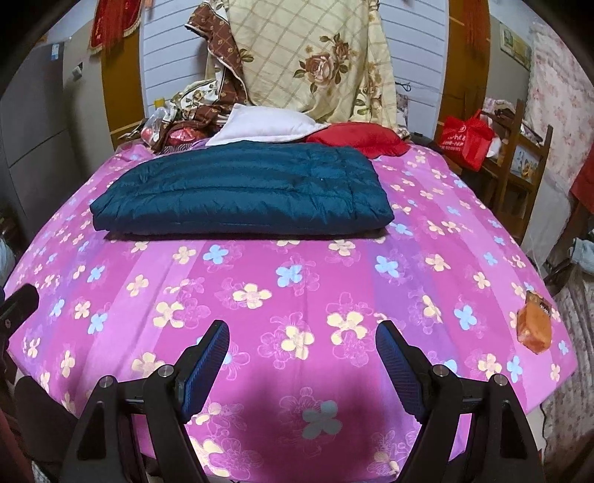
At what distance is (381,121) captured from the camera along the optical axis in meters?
0.817

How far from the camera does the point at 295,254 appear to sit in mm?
328

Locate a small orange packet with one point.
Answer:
(535, 327)

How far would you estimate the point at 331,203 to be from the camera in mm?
323

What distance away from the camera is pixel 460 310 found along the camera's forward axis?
25.8 cm

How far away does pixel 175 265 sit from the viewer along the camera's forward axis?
1.004 ft

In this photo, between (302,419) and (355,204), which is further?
(355,204)

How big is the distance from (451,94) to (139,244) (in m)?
1.599

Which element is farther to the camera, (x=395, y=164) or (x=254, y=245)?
(x=395, y=164)

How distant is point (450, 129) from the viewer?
37.41 inches

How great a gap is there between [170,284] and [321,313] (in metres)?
0.206

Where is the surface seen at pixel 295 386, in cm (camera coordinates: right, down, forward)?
(-0.3, 11.8, 19.9)

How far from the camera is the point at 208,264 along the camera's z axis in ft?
1.016

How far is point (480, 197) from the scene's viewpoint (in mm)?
943

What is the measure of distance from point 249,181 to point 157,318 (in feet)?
0.773

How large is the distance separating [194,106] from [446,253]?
1134 mm

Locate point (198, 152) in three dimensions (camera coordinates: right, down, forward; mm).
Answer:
(-211, -233, 408)

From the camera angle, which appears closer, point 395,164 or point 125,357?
point 125,357
